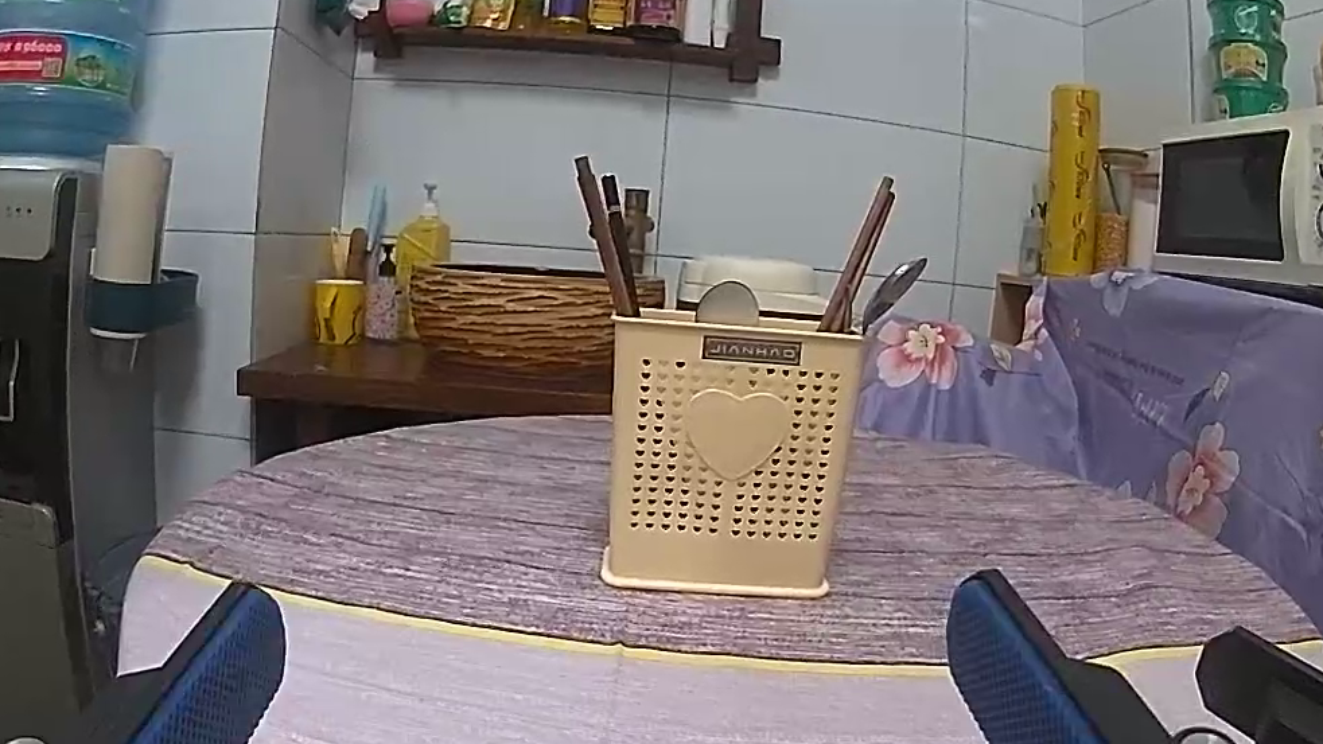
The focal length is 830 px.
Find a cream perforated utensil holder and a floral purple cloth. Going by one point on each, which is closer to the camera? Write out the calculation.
Cream perforated utensil holder: at (727, 455), depth ≈ 44.4 cm
Floral purple cloth: at (1288, 425), depth ≈ 70.1 cm
Depths: 44.4 < 70.1
Closer: cream perforated utensil holder
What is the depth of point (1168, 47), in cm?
118.8
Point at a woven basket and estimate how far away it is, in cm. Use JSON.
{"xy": [504, 316], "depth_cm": 108.1}
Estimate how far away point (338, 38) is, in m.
1.324
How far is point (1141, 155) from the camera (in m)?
1.233
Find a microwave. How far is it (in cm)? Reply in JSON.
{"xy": [1260, 213], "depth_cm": 88.6}
